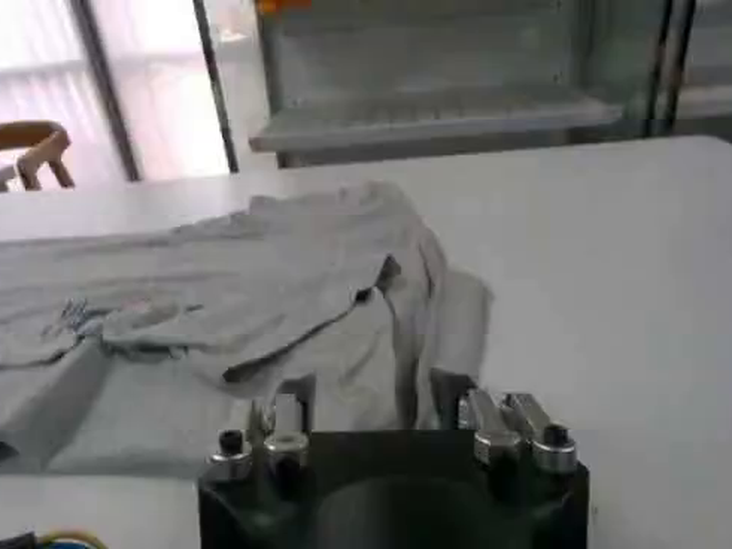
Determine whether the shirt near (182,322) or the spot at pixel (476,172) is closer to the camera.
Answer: shirt near (182,322)
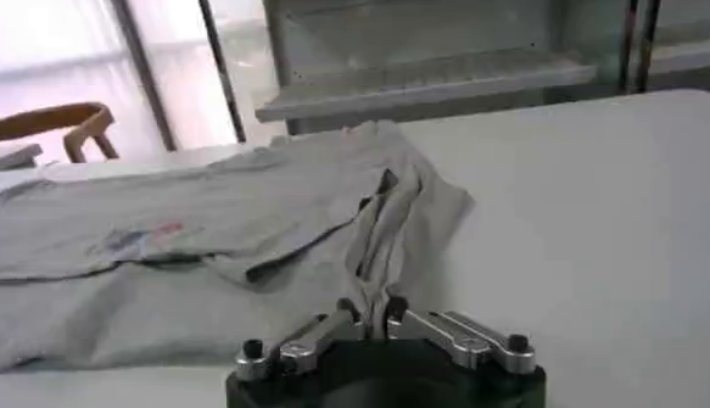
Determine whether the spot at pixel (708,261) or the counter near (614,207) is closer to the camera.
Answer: spot at pixel (708,261)
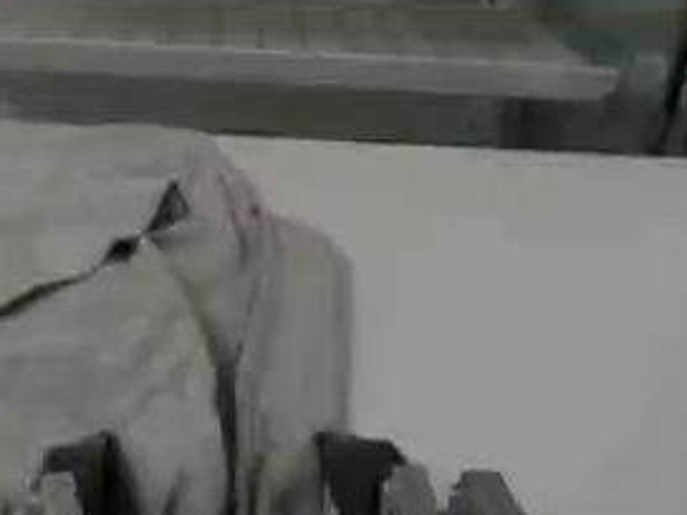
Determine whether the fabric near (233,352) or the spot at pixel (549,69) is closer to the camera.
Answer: fabric near (233,352)
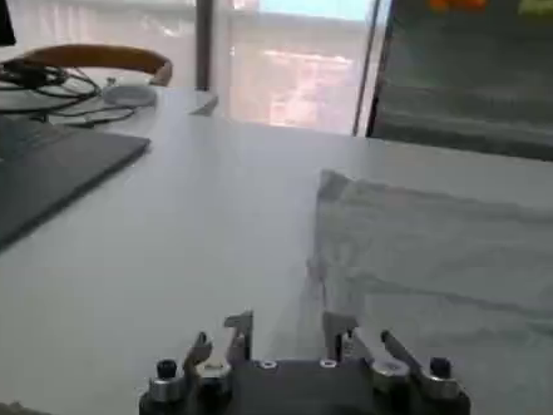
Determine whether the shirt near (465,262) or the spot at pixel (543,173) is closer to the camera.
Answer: shirt near (465,262)
